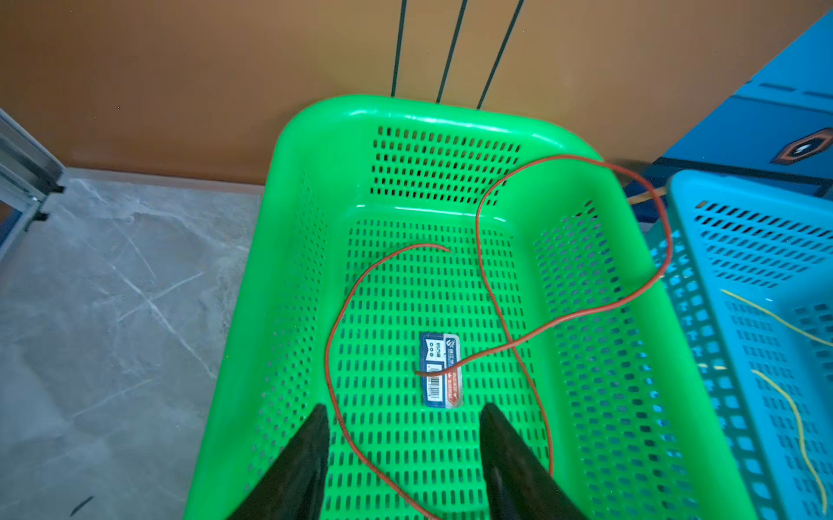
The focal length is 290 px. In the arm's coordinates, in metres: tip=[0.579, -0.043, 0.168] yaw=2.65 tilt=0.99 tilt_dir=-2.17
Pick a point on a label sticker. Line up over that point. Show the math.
Label sticker: pixel (439, 364)
Where the gripper would land: (375, 426)
Offset right in the image ≈ 0.050 m
Offset up in the image ≈ 0.042 m
Image right, in the arm's axes = (cos(yaw), sin(yaw)) = (cos(2.65), sin(2.65)) = (-0.882, 0.472)
Image up, in the arm's axes = (-sin(yaw), cos(yaw)) = (-0.472, -0.882)
Move = offset right × image right + offset up × image up = 0.050 × (-0.882, 0.472) + 0.042 × (-0.472, -0.882) = (-0.064, -0.013) m
Goal = tip + move = (0.579, -0.043) + (-0.064, -0.013) = (0.515, -0.056) m
Distance to move = √((-0.064)² + (-0.013)²) = 0.065 m
Lined up before the move (within 0.02 m)? 0.065 ≥ 0.02, so no
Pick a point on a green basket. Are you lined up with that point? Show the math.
Green basket: pixel (406, 107)
Where the gripper would land: (375, 426)
Offset right in the image ≈ 0.005 m
Offset up in the image ≈ 0.208 m
Image right, in the arm's axes = (cos(yaw), sin(yaw)) = (cos(2.65), sin(2.65)) = (-0.882, 0.472)
Image up, in the arm's axes = (-sin(yaw), cos(yaw)) = (-0.472, -0.882)
Move = offset right × image right + offset up × image up = 0.005 × (-0.882, 0.472) + 0.208 × (-0.472, -0.882) = (-0.103, -0.181) m
Goal = tip + move = (0.579, -0.043) + (-0.103, -0.181) = (0.476, -0.224) m
Distance to move = √((-0.103)² + (-0.181)²) = 0.208 m
Lined up (within 0.02 m)? 0.208 ≥ 0.02, so no
